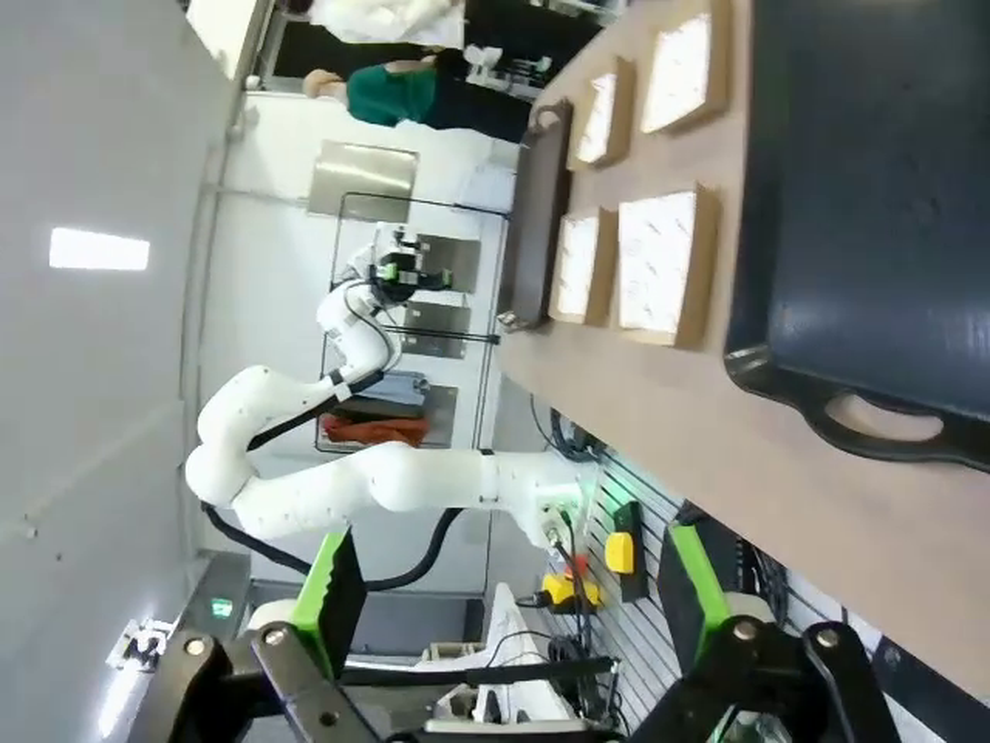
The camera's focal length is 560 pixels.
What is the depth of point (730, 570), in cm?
53.7
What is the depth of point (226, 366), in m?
4.17
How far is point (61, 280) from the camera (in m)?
1.98
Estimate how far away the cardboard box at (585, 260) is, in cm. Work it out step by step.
Physical size ≈ 14.1 cm
Edge pixels: (577, 323), (592, 211)
Size in pixels = sqrt((592 - 577)^2 + (323 - 211)^2) = 113 px
Distance from the camera = focal length * physical size / size in pixels = 560 * 14.1 / 113 = 69.9 cm
